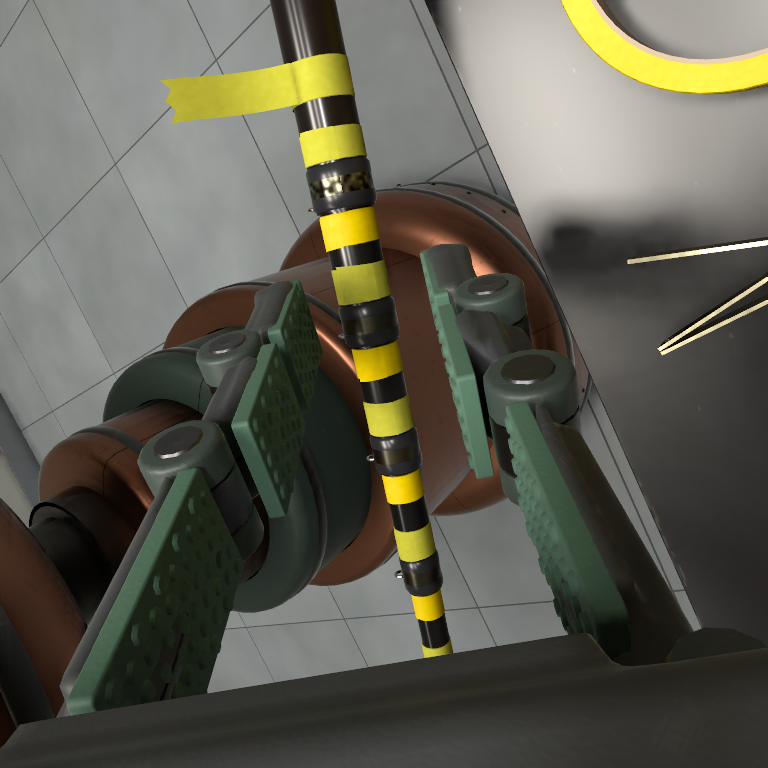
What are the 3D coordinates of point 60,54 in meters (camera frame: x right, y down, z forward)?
(-0.697, -0.710, 1.398)

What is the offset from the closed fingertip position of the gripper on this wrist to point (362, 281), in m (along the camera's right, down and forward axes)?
(-0.003, -0.018, 0.026)

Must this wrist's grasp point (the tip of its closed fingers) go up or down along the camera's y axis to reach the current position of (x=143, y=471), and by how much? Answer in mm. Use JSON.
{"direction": "down", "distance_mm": 28}

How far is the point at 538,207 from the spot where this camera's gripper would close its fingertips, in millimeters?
82

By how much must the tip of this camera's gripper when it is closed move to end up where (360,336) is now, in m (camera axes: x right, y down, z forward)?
(-0.003, -0.002, 0.031)

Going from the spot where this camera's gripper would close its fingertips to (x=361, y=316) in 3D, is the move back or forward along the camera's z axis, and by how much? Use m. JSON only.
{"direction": "forward", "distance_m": 0.029}

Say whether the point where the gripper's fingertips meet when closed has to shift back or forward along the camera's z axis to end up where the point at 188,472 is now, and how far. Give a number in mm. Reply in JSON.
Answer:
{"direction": "back", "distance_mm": 59}

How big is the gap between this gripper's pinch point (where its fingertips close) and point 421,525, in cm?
8.0

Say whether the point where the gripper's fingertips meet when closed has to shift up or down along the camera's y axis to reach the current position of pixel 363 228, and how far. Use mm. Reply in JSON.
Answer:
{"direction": "up", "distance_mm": 34}

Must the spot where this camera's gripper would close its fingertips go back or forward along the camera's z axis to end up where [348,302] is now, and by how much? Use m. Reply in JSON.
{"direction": "forward", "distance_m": 0.029}

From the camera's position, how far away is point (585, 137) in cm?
19.7

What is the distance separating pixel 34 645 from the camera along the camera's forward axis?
35.9cm

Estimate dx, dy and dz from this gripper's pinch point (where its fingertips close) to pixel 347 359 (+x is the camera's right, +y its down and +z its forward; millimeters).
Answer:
(-33, -12, 478)

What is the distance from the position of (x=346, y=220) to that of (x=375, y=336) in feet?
0.12

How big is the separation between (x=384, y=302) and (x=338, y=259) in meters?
0.02

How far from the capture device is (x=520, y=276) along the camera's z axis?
0.83 meters

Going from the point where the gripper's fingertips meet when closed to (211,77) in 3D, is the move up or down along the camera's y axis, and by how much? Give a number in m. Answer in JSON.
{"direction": "up", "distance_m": 0.072}

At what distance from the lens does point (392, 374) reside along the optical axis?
205 millimetres

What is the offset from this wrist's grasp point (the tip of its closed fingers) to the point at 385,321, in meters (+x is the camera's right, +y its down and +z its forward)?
(0.004, -0.006, 0.031)
